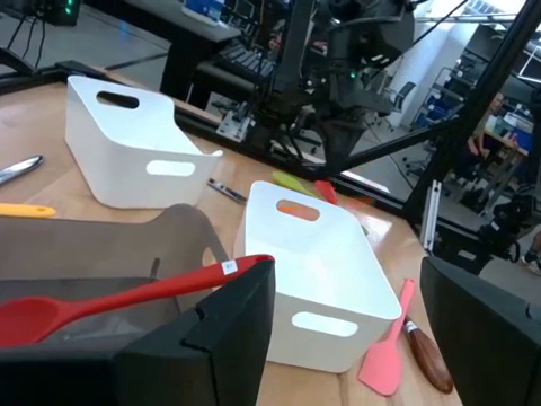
With respect to the gripper, is the red spoon located at column 96, row 305 located on the left or on the right?
Answer: left
To aim the TCP right at the red spoon located at column 96, row 305, is that up or down in the image?
Answer: down
Distance of the red spoon located at column 96, row 305 from the lens?
Answer: roughly 23.6 centimetres
